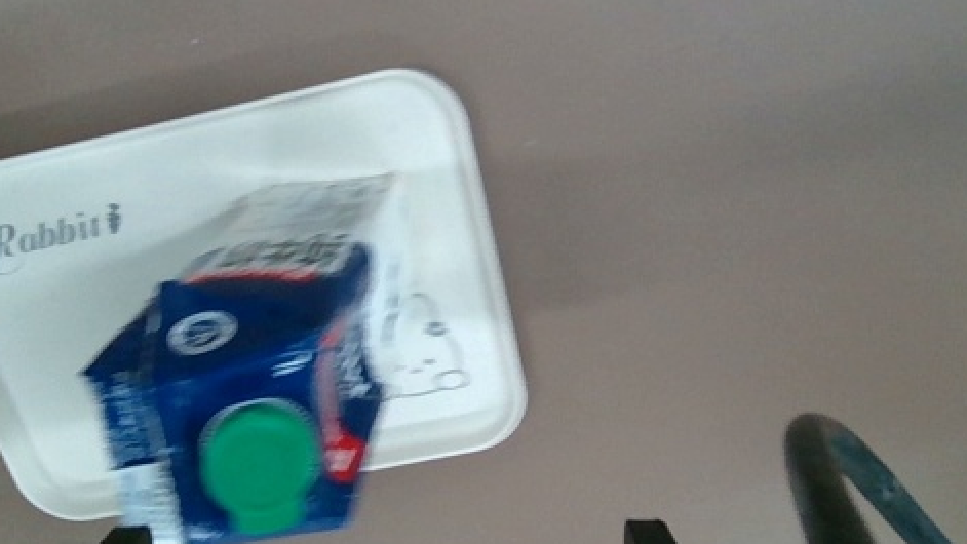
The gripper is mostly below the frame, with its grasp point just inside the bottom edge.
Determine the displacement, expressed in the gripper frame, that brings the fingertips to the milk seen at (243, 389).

4.2 cm left, 1.6 cm up and 5.0 cm forward in the gripper frame.

